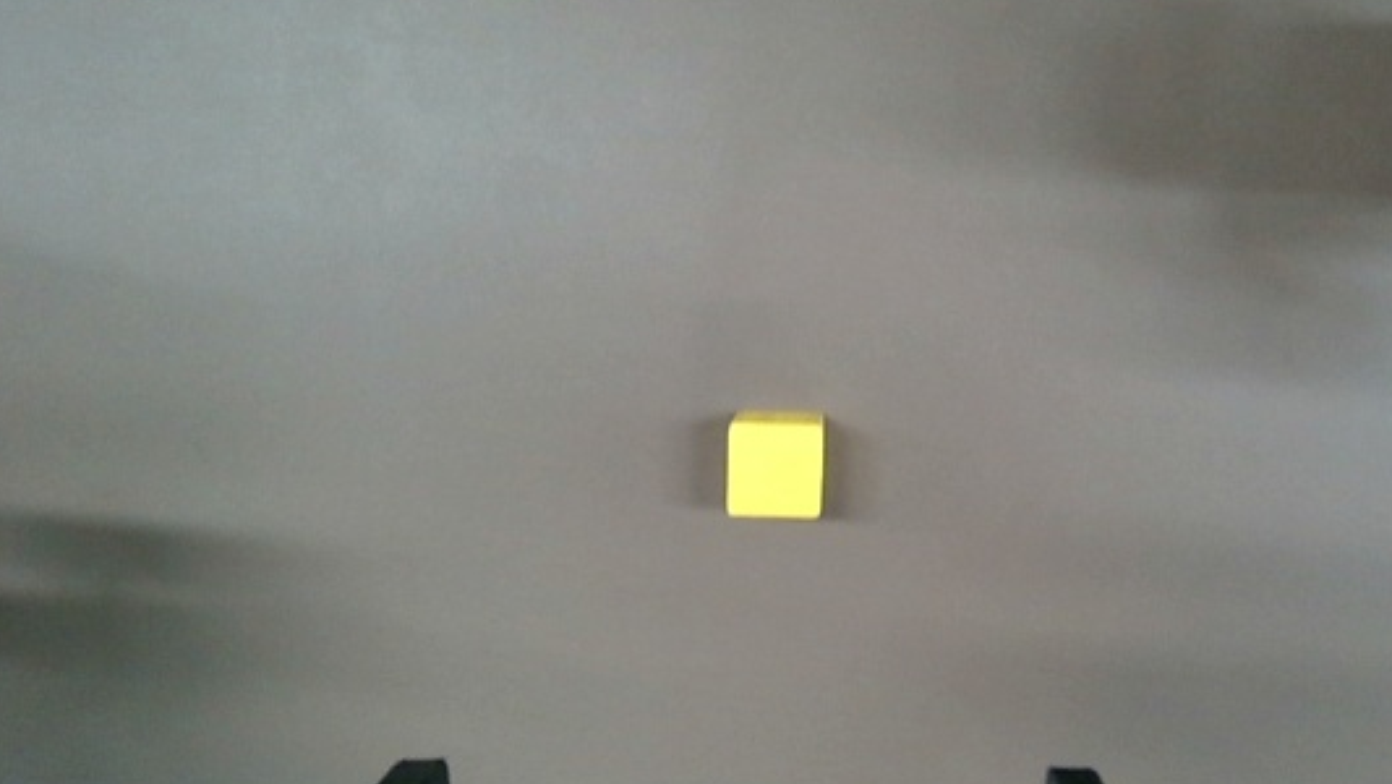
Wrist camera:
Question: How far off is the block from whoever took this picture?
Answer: ~52.8 centimeters

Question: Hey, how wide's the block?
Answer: ~5.4 centimeters

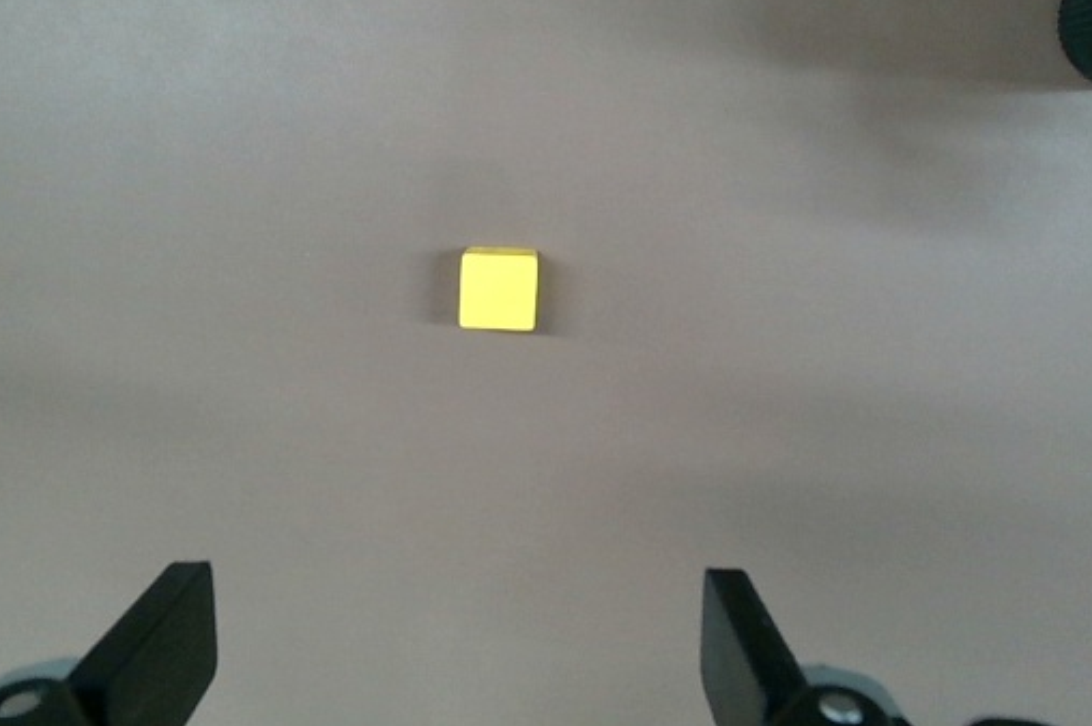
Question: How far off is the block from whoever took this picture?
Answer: ~54.4 centimeters

